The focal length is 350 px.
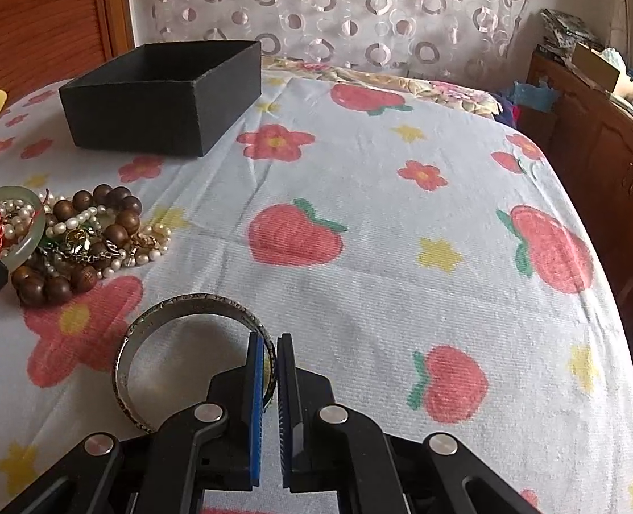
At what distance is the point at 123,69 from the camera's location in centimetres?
25.6

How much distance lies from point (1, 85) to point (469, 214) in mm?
1126

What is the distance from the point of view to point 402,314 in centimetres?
15.1

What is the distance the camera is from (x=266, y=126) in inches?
10.38

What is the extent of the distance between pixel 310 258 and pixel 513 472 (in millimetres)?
135

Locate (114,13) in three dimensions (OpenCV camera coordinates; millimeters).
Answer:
(-751, -966, 951)

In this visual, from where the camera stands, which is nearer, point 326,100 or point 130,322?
point 130,322

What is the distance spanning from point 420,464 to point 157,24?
2452mm

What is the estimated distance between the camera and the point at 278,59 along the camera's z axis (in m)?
1.266

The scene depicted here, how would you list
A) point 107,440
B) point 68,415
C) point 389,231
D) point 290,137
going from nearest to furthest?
point 107,440 < point 68,415 < point 389,231 < point 290,137

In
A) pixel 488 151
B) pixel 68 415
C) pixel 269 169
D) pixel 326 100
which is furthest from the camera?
pixel 326 100

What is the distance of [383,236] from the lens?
18.5 cm

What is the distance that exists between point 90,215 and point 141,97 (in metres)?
0.088

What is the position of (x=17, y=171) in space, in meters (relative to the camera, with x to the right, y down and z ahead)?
(-0.250, -0.075, 0.209)

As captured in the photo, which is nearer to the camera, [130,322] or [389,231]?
[130,322]

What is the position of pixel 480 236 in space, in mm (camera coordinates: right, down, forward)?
(99, -12, 194)

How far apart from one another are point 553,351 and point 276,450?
0.455 ft

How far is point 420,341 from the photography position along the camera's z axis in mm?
142

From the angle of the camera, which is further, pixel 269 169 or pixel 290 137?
pixel 290 137

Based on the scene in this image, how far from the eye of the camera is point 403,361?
5.32 inches

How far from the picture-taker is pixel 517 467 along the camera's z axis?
4.07 inches

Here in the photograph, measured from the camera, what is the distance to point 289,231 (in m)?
0.181

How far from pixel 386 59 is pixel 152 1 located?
4.913 ft
